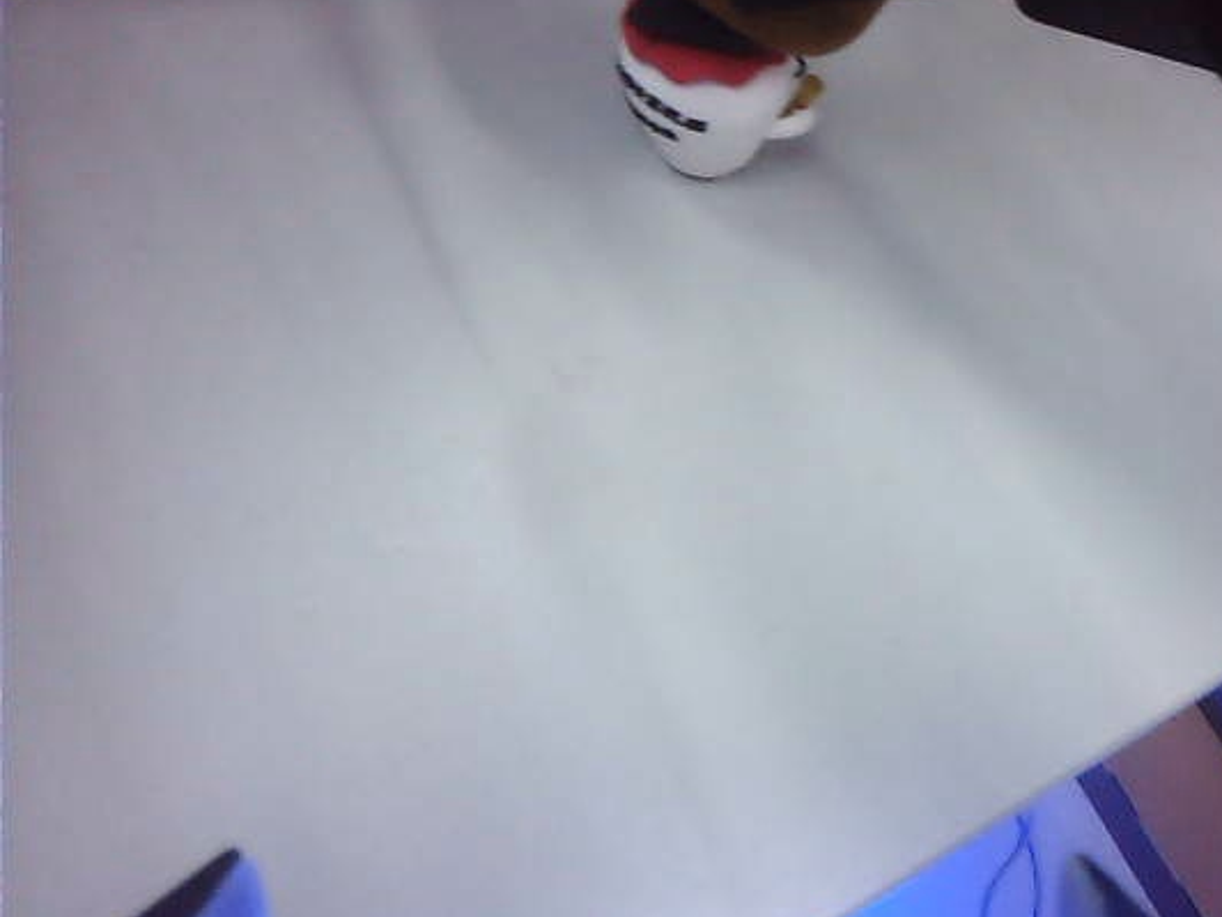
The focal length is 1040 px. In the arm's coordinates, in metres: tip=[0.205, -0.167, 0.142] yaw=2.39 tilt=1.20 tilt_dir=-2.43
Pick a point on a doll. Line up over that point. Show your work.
Doll: at (701, 109)
Going straight down, the gripper lands: below the image
Error right in the image ≈ 0.009 m
Error up in the image ≈ 0.235 m
Image right, in the arm's axes = (cos(yaw), sin(yaw)) = (cos(2.39), sin(2.39)) = (-0.731, 0.683)
Image up, in the arm's axes = (-sin(yaw), cos(yaw)) = (-0.683, -0.731)
Move = error right × image right + error up × image up = 0.009 × (-0.731, 0.683) + 0.235 × (-0.683, -0.731) = (-0.167, -0.166) m
New position = tip + move = (0.205, -0.167) + (-0.167, -0.166) = (0.038, -0.333) m
Distance to move = √((-0.167)² + (-0.166)²) = 0.235 m
Lined up before the move (within 0.02 m)? 0.235 ≥ 0.02, so no
